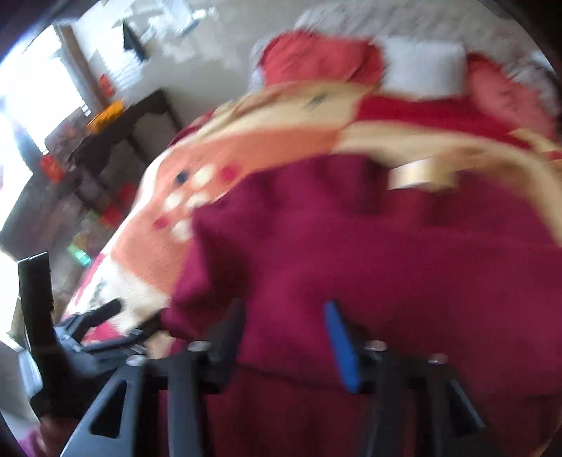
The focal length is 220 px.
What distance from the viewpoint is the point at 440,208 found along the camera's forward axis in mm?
125

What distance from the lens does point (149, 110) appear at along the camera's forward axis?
110.9 cm

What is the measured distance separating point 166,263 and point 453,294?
0.933ft

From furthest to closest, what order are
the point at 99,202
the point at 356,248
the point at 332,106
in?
the point at 99,202
the point at 332,106
the point at 356,248

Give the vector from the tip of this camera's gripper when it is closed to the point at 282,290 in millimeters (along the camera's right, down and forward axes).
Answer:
(-2, -7, 28)

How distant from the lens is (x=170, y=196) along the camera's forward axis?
296mm

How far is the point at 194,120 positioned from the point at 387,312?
177.1 centimetres

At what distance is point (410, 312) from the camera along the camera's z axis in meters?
0.113

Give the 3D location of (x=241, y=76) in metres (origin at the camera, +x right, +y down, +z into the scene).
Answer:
(-0.250, -1.031, 0.974)

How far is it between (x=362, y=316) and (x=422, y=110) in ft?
0.888

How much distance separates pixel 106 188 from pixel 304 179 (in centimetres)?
142.2

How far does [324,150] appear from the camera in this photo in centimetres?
20.6

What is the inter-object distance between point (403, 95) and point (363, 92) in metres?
0.084

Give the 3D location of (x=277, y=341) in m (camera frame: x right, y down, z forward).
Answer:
(-0.004, 0.063, 0.140)

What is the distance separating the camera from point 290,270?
162 mm

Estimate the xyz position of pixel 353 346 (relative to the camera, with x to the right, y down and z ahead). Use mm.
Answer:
(27, 37, 75)

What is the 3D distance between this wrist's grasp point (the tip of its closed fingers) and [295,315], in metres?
0.019

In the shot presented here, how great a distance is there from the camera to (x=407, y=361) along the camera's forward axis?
2.53 inches

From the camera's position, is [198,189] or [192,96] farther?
[192,96]

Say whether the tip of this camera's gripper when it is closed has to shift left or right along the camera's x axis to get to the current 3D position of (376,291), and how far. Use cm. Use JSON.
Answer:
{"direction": "right", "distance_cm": 5.8}

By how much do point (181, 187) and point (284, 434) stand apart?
1.051ft

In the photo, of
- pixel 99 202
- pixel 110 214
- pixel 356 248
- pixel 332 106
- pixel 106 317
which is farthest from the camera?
pixel 99 202

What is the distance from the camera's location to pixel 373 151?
0.533 ft

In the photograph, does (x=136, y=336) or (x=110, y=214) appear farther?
(x=110, y=214)

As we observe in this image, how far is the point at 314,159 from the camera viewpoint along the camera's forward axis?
0.177 meters

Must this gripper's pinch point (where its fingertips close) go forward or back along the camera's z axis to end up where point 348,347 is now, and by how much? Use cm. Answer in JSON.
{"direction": "back", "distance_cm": 5.3}
